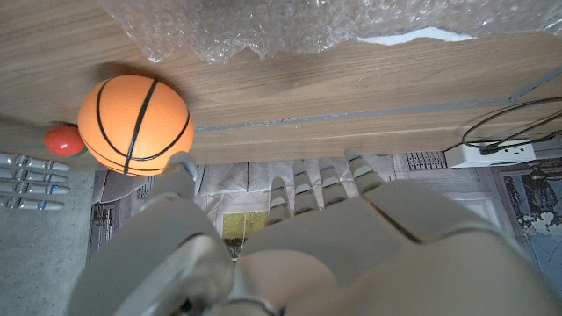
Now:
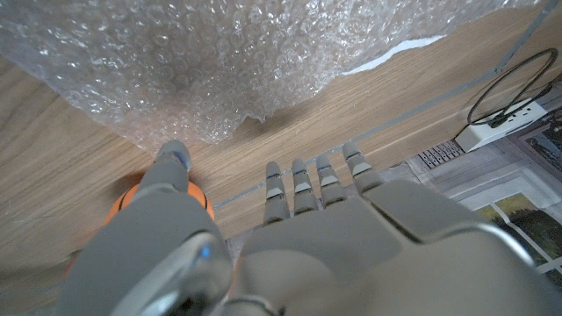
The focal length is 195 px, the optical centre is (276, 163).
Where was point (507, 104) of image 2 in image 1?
[506, 138]
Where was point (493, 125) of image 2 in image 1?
[483, 152]
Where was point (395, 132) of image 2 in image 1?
[391, 123]
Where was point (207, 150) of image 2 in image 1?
[200, 68]
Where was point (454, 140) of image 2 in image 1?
[444, 152]
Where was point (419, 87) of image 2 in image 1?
[430, 85]
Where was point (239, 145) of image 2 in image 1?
[234, 75]
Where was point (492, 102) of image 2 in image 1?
[493, 130]
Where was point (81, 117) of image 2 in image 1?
out of view
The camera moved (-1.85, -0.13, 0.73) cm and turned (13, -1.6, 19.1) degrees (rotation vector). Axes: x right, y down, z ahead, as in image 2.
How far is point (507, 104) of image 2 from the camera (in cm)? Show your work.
Same point in image 1: (506, 138)
Lens distortion: small
With the camera's turn undone = (506, 138) rotated by (-13, 1.6, -19.1) degrees = (495, 108)
Parallax in x = 495 - 507 = -12 px
Pixels from centre = 495 - 276 = 219 px
Depth = (focal length · move right - pixels from centre · move ahead) / parallax = (195 · (-1.85) - 219 · 0.73) / (-12) = (-360.75 - 159.87) / (-12) = -520.62 / (-12) = 43.4 cm
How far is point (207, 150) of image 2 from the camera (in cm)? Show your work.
Same point in image 1: (200, 68)
Lens distortion: small, but non-square pixels can throw off triangulation
Depth by eye ≈ 24.4 cm
